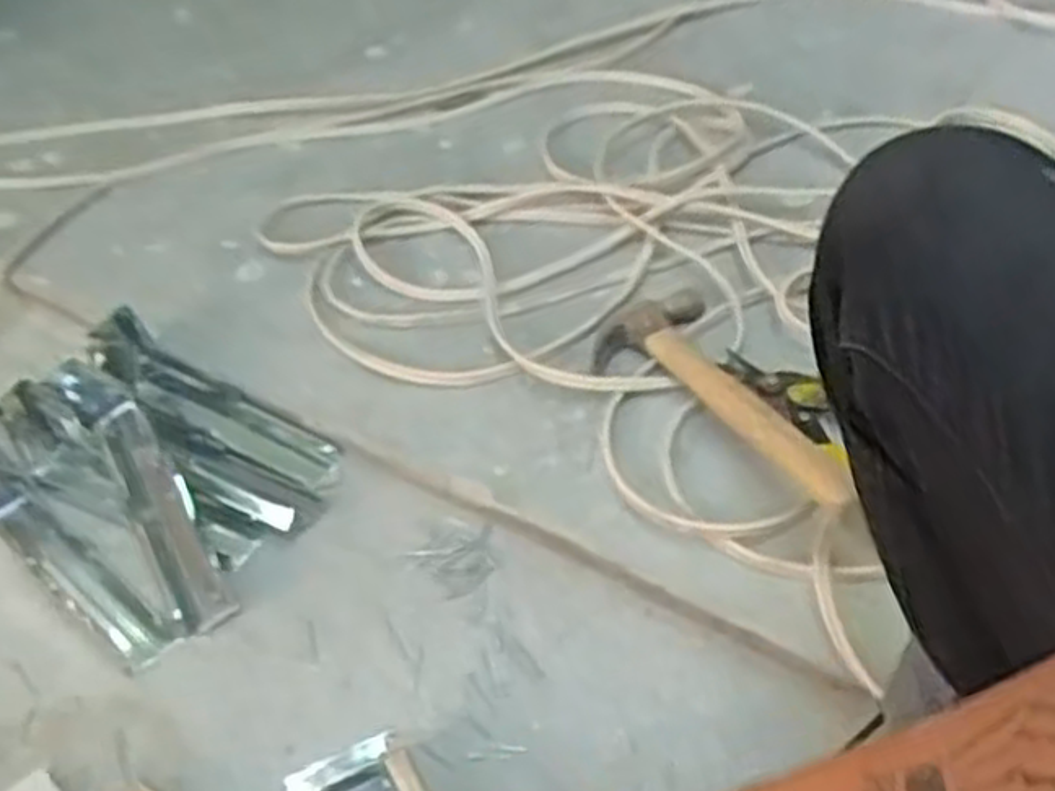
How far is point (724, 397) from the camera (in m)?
0.89
